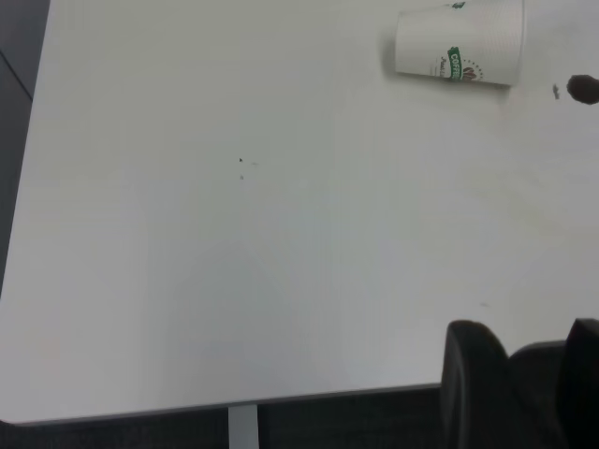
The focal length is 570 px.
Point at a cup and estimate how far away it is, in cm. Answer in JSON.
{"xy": [459, 42], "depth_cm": 55.4}
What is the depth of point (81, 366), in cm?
48.4
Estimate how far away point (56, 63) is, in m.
0.64
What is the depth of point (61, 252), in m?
0.53
